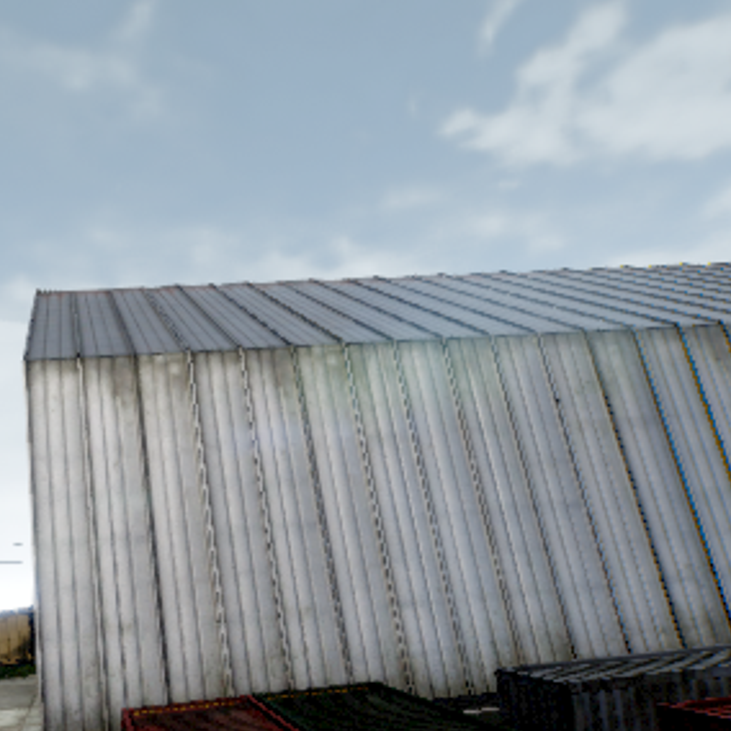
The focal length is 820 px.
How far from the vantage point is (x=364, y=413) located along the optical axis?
892 inches

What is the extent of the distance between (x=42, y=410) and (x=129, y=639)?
248 inches

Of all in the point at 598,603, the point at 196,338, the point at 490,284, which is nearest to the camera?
the point at 598,603

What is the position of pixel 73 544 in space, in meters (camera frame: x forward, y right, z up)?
(18.62, -7.05, -4.31)

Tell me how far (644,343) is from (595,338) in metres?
1.47

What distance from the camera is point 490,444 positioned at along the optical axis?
23315 mm

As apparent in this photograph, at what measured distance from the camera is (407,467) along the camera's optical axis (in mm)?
22273

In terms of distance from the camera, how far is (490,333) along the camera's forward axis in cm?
2538

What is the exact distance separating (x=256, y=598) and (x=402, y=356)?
8115 mm

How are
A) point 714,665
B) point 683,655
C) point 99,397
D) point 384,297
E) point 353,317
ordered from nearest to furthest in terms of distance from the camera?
point 714,665 < point 683,655 < point 99,397 < point 353,317 < point 384,297

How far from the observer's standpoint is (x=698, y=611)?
22755 millimetres

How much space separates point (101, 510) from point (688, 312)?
19856 mm

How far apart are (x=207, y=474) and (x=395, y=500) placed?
194 inches

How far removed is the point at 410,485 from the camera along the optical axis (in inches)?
868

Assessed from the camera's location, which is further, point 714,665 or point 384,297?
point 384,297

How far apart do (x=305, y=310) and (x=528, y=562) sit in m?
11.6

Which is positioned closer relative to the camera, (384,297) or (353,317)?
(353,317)

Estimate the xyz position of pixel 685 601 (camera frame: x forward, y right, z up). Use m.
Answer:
(22.79, 7.96, -6.20)

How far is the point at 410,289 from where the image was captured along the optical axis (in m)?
33.7

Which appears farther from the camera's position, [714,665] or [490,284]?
[490,284]

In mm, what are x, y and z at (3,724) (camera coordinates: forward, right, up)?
(26939, -13170, -13181)

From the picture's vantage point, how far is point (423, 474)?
22157 mm

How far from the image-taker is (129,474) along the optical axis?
19875 millimetres
